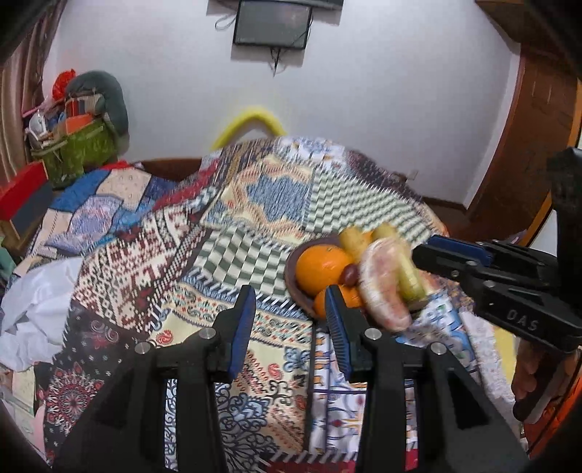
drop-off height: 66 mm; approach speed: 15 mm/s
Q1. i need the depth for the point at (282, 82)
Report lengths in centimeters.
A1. About 108.6 cm from the camera.

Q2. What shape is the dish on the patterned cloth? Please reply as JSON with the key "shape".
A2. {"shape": "round"}

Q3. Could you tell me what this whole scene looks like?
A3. A large patchwork cloth with many floral and checked patterns covers a surface in a room with pale walls. A dish piled with fruit sits on it, and black gripper fingers reach in from the bottom and right. Assorted colourful items are gathered at the left, and there is brown wood at the right.

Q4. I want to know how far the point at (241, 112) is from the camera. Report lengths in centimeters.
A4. Maybe 118.2 cm.

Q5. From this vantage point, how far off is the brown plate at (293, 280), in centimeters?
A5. Its depth is about 26.2 cm.

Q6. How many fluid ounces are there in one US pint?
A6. There are 16 US fluid ounces in one US pint.

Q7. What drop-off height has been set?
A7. The drop-off height is set to 66 mm.

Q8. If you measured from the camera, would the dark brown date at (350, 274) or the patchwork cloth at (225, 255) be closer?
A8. The dark brown date is the nearer one.

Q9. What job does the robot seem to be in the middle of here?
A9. It seems to be reaching towards the fruit on the dish, perhaps to pick up or place a piece.

